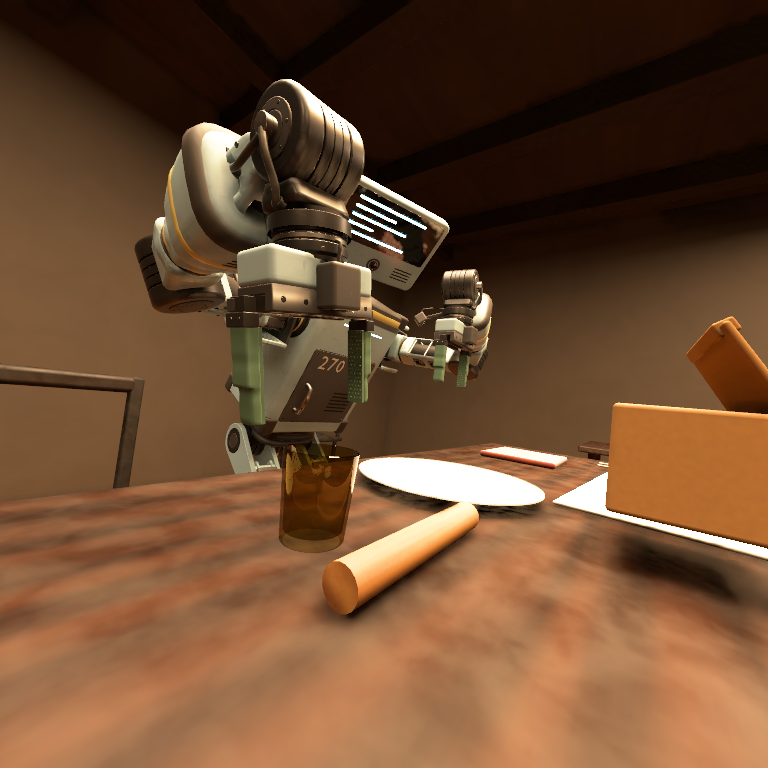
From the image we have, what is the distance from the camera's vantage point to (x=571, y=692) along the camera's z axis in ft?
0.471

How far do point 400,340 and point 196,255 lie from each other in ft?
2.785

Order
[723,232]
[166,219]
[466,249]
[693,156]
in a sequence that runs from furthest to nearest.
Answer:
[466,249]
[723,232]
[693,156]
[166,219]

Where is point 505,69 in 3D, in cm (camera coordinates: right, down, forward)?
(85.3, -220.9, 236.3)

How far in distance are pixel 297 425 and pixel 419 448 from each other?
4.234 metres

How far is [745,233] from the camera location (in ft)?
10.770

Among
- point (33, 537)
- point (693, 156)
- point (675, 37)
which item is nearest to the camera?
point (33, 537)

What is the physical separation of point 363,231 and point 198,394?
2732 mm

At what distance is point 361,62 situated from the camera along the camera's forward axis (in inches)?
85.69

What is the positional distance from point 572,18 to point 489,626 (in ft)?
10.346

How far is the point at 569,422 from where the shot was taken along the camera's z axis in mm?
3975

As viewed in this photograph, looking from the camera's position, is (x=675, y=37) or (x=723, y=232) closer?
(x=675, y=37)

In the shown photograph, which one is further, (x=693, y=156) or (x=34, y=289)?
(x=693, y=156)

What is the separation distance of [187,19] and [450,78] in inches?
68.85

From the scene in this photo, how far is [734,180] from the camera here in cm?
281.0

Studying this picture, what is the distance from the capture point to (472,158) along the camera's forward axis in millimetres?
2896

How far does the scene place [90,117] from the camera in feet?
7.566

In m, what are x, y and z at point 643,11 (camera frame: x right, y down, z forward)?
(1.502, -2.156, 1.948)

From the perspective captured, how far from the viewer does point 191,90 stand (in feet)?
9.208

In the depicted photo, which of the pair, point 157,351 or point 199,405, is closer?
point 157,351

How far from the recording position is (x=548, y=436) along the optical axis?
4087 millimetres

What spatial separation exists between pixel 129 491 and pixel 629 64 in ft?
11.448

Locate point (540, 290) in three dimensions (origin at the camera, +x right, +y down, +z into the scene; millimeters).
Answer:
(2009, -1200, 4318)
